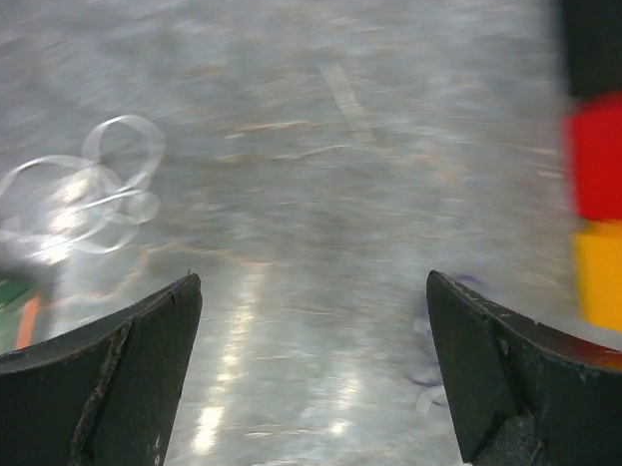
the depth at the spot at pixel (384, 13)?
(A) 12 in (B) 20 in
(A) 12 in
the depth at the spot at pixel (234, 285)?
(A) 5 in (B) 39 in (C) 10 in (D) 20 in
(C) 10 in
the depth at the spot at pixel (528, 123)?
(A) 14 in (B) 22 in
(A) 14 in
the depth at the spot at pixel (138, 432)?
(A) 4 in (B) 8 in
(A) 4 in
the depth at the spot at pixel (208, 145)?
(A) 10 in (B) 6 in
(A) 10 in
the depth at the spot at pixel (216, 292)?
(A) 7 in (B) 16 in (C) 10 in (D) 24 in
(C) 10 in
